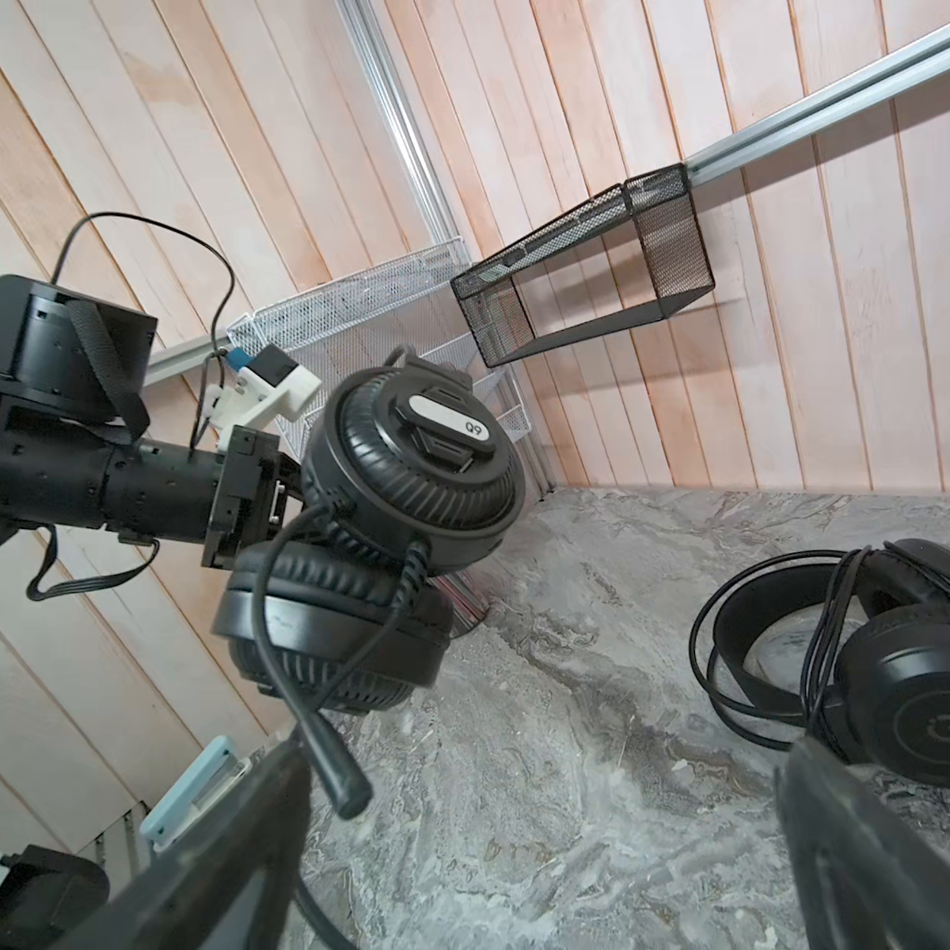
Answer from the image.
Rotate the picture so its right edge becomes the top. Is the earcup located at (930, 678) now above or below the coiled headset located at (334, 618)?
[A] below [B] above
[B] above
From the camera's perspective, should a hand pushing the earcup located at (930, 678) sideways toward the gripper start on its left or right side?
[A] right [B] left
[A] right
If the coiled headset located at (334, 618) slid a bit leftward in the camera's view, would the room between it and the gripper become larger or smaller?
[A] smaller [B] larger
[B] larger
